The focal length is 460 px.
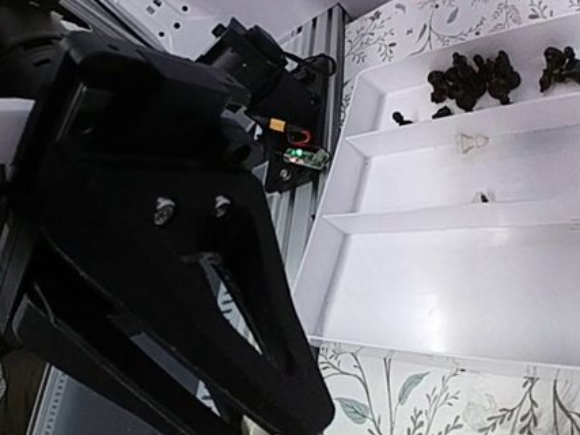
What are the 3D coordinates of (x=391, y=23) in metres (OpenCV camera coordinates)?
(0.125, -0.229, 0.512)

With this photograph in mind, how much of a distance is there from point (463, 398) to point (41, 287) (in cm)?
25.1

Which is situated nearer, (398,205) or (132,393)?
(132,393)

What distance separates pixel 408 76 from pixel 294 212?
6.90 inches

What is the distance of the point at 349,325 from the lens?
34.8cm

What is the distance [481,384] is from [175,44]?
0.382 metres

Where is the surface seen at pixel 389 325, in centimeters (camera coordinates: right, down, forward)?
(7.3, 7.7, 32.5)

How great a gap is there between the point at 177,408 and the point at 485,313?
23.7 cm

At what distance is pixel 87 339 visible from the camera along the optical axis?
0.102m

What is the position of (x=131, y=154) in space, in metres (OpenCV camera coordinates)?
(-0.041, -0.016, 0.113)

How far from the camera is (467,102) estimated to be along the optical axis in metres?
0.366

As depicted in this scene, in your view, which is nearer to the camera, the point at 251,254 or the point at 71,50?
the point at 71,50

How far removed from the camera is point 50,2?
0.594ft

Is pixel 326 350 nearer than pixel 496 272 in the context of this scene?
No

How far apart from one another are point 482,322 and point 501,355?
0.027 meters

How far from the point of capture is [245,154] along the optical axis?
0.137 metres

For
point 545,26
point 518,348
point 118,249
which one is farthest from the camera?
point 545,26

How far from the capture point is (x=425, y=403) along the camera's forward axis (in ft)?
0.905

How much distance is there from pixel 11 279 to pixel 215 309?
5.8 centimetres

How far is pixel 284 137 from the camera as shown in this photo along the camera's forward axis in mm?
472

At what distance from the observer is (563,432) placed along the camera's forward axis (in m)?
0.210

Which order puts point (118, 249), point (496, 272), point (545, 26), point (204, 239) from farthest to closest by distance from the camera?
point (545, 26)
point (496, 272)
point (204, 239)
point (118, 249)

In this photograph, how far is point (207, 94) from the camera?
4.68 inches
